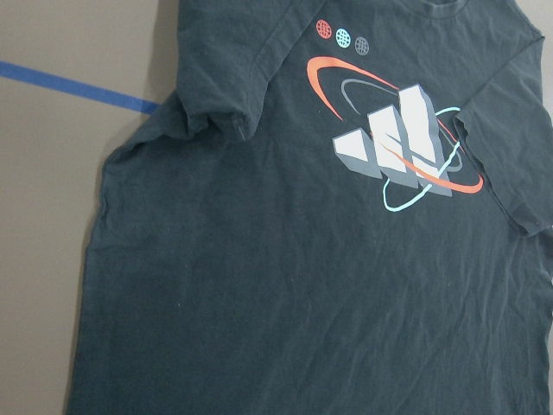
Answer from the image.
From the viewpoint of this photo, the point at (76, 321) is 26.8cm away.
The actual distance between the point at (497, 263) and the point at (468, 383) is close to 14.3cm.
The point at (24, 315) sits 25.4cm from the camera.
